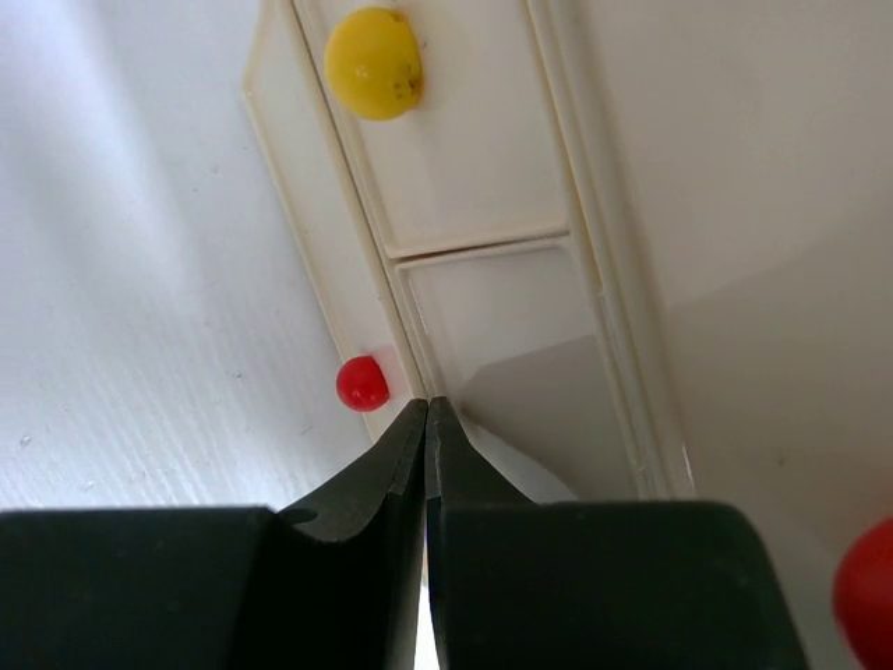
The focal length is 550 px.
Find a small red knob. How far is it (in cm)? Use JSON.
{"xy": [363, 383], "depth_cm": 18.2}
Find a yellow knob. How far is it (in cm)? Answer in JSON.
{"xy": [373, 62], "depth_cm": 9.6}
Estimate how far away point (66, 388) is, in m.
0.18
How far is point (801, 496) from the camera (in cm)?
6.0
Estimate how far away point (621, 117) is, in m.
0.06
